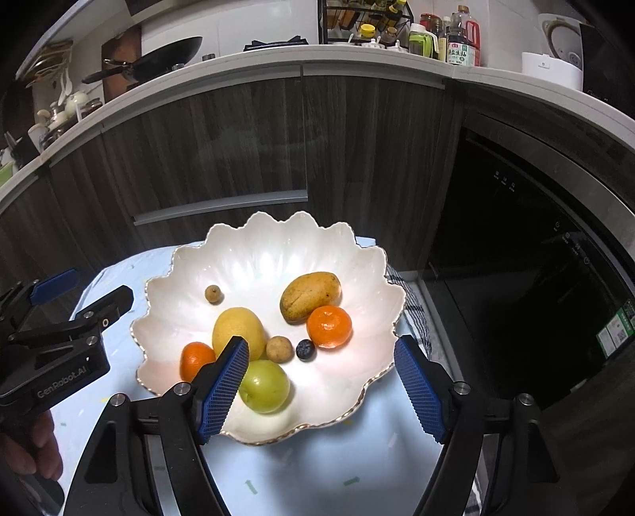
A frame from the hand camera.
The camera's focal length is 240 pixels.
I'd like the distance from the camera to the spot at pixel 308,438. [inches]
Roughly 7 inches from the viewpoint.

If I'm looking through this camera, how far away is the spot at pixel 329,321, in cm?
Roughly 24 centimetres.

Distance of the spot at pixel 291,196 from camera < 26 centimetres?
No

